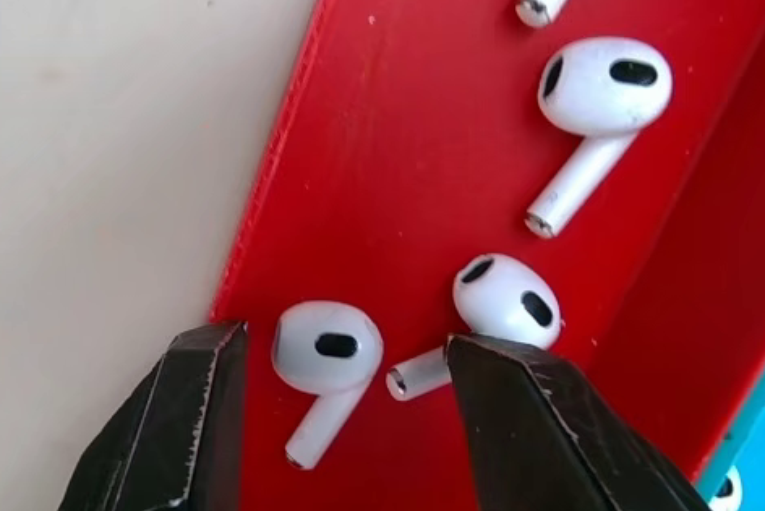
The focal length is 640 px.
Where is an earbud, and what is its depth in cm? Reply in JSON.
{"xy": [606, 86], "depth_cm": 9.5}
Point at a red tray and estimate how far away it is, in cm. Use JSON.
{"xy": [412, 151], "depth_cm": 10.5}
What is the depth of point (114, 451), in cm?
6.8
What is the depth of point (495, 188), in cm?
10.8
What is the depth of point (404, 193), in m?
0.107
